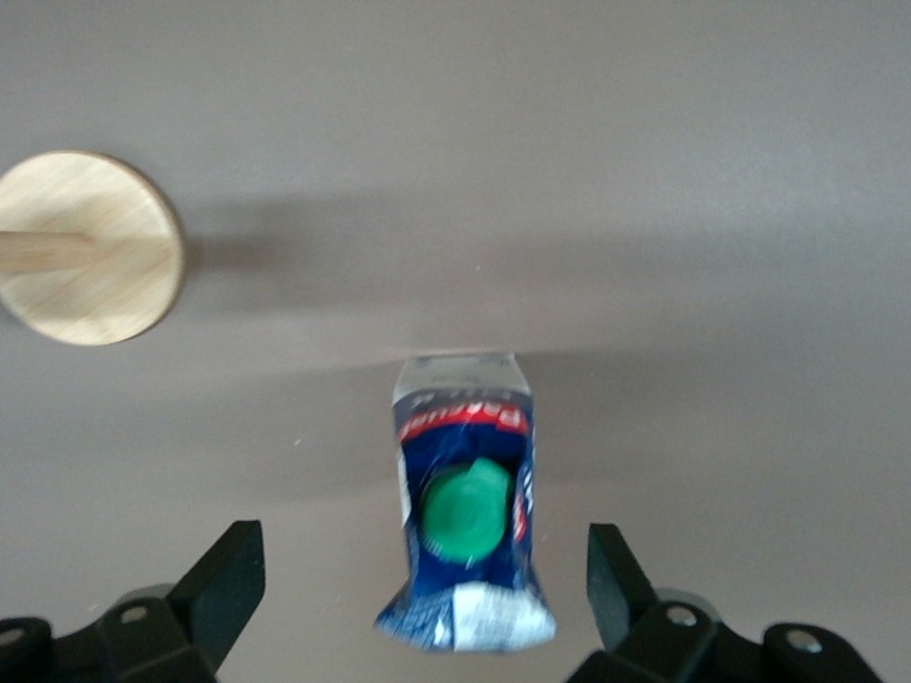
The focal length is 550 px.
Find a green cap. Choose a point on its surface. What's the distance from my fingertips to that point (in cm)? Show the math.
Where the fingertips would meet: pixel (425, 556), depth ~ 16.4 cm
Green cap: pixel (463, 505), depth ~ 19.5 cm
Ahead = object depth - fingertip depth = 19.5 - 16.4 = 3.1 cm
Right of the fingertips ~ 1.1 cm
Down from the fingertips ~ -0.6 cm
Total distance = sqrt(ahead**2 + right**2 + down**2) = sqrt(3.1**2 + 1.1**2 + (-0.6)**2) = 3.3 cm
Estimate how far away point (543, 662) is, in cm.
43.4
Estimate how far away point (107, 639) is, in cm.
9.7
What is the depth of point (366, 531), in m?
0.408
